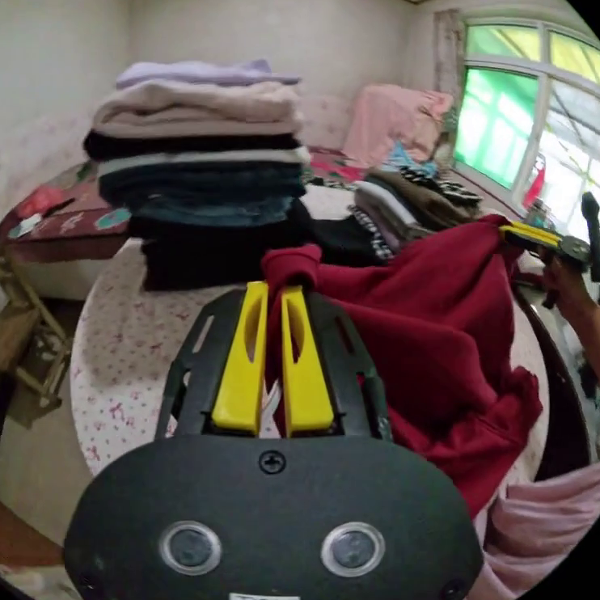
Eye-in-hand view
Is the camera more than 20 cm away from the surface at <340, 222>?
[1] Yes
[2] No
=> [1]
